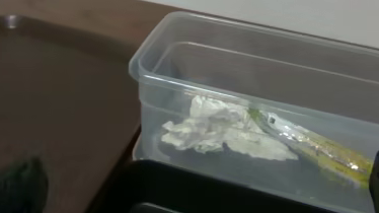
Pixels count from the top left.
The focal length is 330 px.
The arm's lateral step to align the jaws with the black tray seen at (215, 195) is one centimetre right.
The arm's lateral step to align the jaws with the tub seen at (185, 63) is two centimetres left.
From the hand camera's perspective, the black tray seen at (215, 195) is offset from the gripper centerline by thirteen centimetres down.
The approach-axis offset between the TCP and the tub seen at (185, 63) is twenty-five centimetres.
